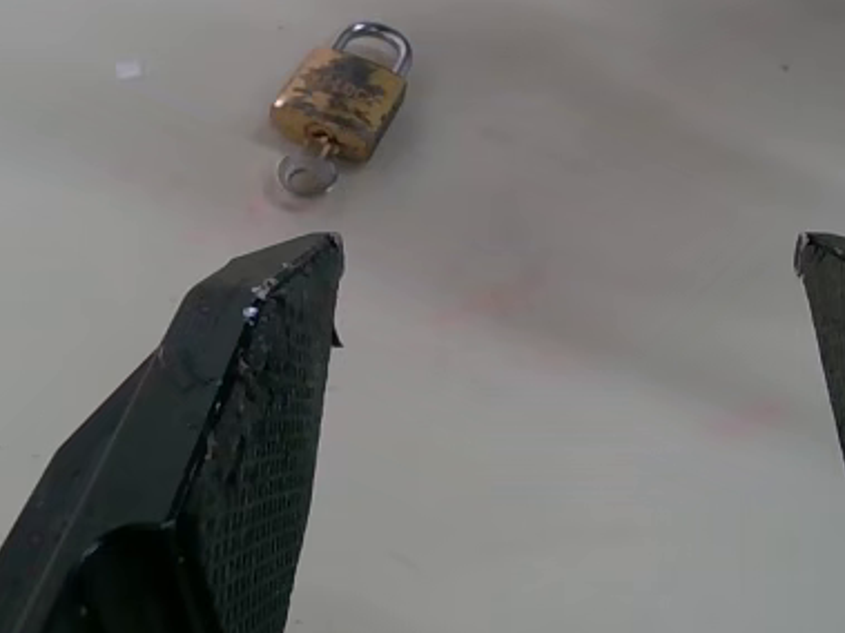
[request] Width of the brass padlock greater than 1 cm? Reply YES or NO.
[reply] YES
